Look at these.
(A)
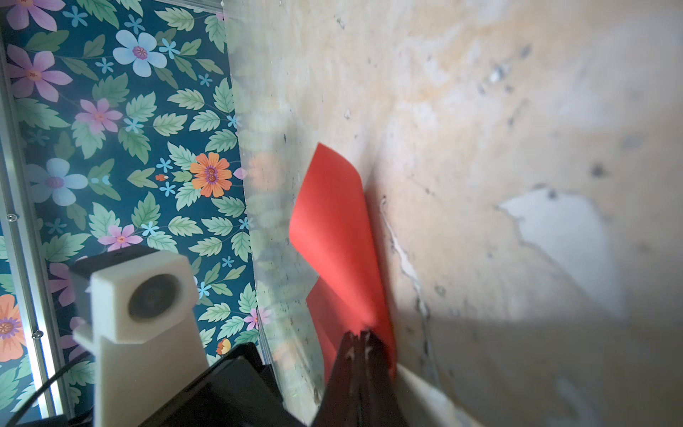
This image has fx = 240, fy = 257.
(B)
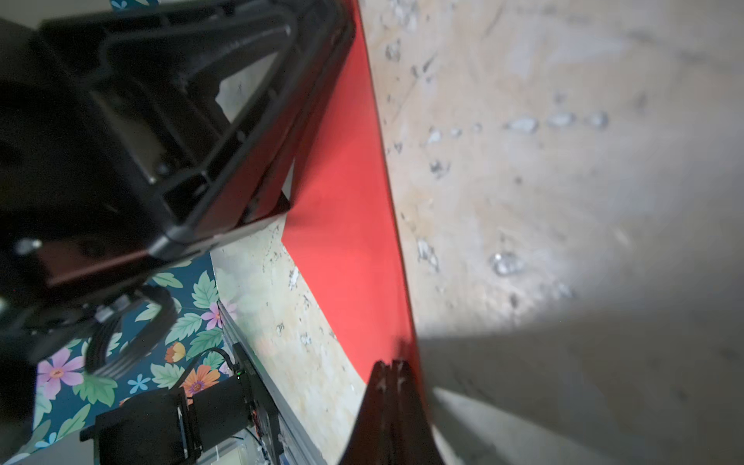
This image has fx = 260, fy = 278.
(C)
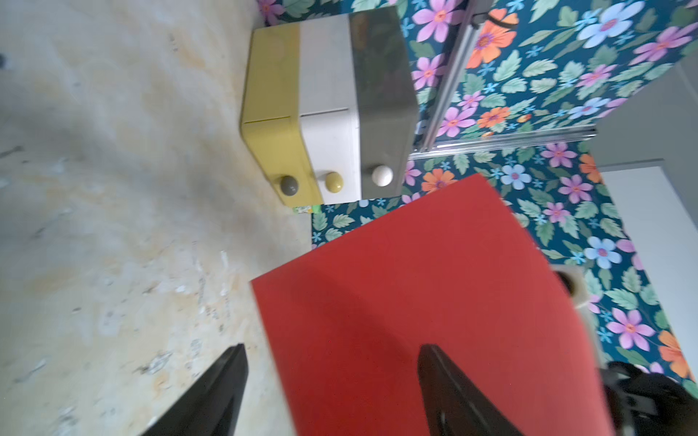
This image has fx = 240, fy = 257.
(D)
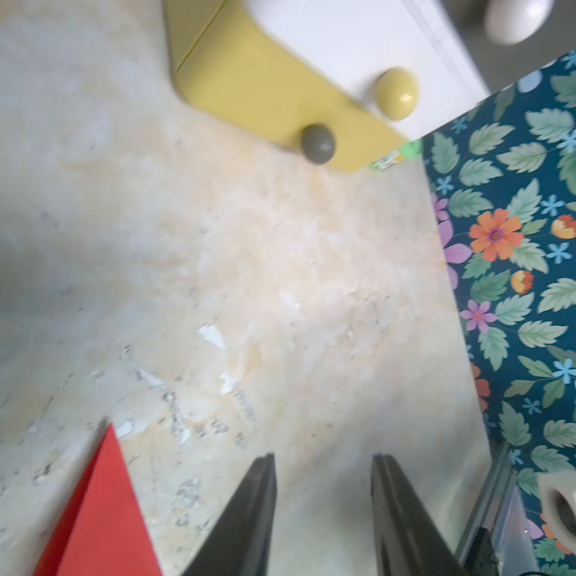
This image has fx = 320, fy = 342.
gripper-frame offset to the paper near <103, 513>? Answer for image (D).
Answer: Left 10.0 centimeters, down 5.8 centimeters, forward 2.2 centimeters.
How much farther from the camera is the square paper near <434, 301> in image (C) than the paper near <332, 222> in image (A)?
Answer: 3.5 centimeters.
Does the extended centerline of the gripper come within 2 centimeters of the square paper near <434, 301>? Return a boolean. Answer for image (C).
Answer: False
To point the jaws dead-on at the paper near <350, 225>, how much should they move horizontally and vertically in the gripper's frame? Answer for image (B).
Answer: Left 1.4 centimeters, up 4.3 centimeters.
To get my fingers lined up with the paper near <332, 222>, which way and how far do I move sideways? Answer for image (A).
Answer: Left 0.7 centimeters.
